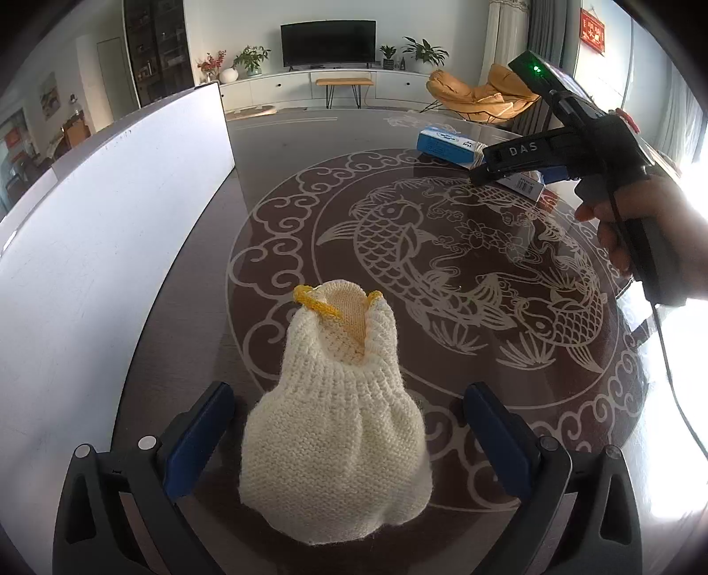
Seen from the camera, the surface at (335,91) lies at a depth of 1955 millimeters.
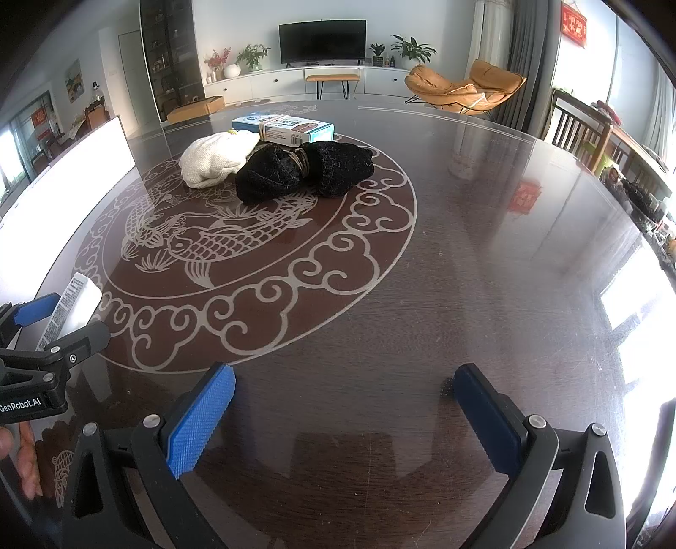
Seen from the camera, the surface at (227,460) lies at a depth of 89 millimeters.
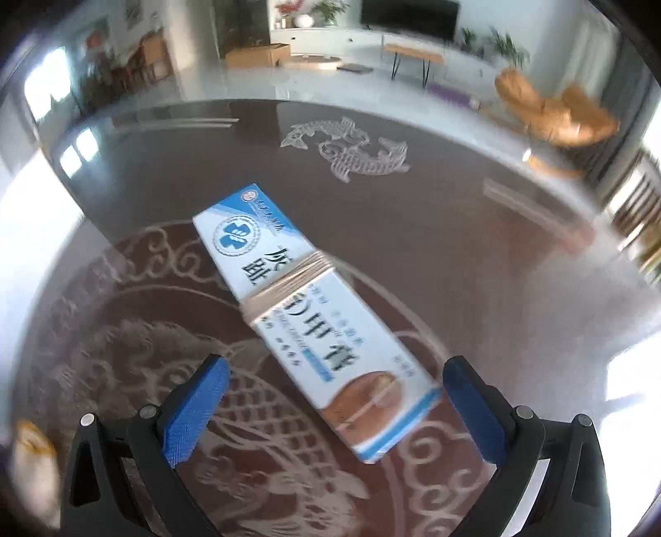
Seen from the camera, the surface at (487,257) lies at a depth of 155 millimeters.
